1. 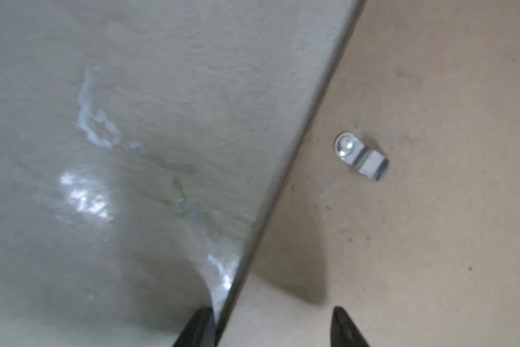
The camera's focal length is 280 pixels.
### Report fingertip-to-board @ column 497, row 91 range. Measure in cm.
Around 10.9 cm to the board @ column 497, row 91.

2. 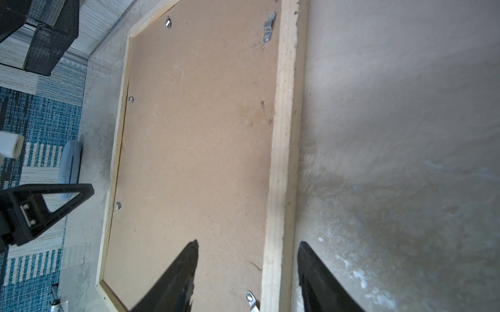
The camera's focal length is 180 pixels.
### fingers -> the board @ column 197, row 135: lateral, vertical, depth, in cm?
Head 5.5 cm to the left, 1.4 cm up and 12.7 cm forward.

